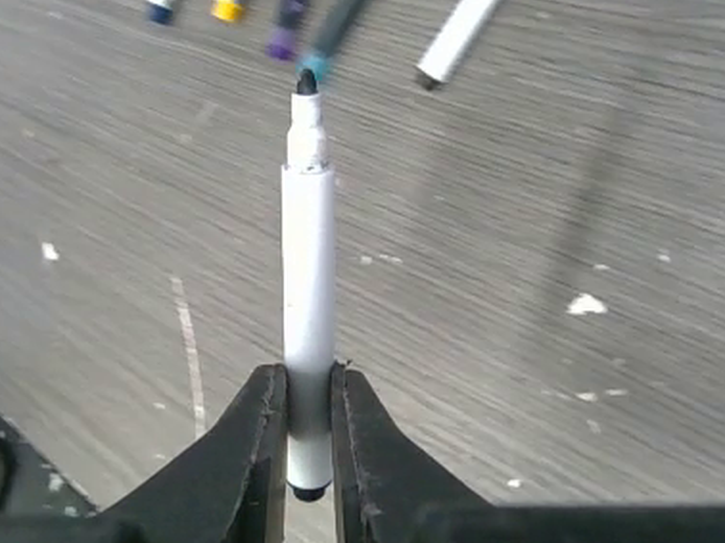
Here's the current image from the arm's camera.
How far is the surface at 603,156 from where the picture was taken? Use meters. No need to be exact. 0.24 m from the camera.
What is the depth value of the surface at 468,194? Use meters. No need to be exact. Depth: 0.26 m.
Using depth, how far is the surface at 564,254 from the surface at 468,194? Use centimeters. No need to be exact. I'd say 4 cm.
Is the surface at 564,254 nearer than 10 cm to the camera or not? No.
